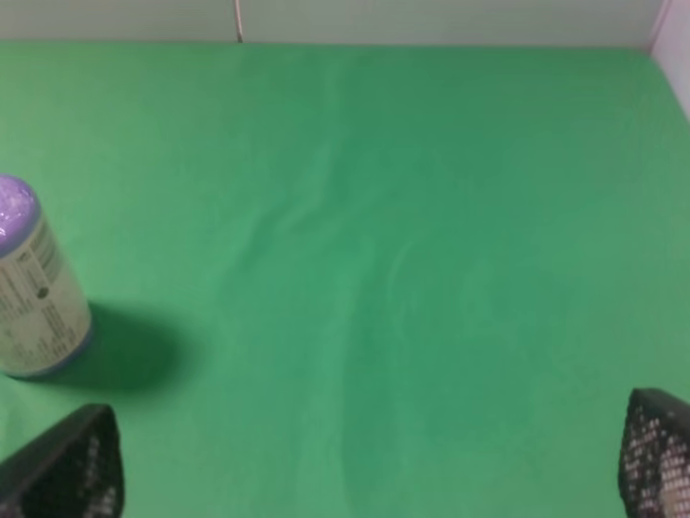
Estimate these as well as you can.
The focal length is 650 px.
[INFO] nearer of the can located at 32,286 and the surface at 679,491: the surface at 679,491
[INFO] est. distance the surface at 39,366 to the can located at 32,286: 6.4 cm
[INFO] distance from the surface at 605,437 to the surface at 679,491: 30.6 cm
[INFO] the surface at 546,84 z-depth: 62.2 cm
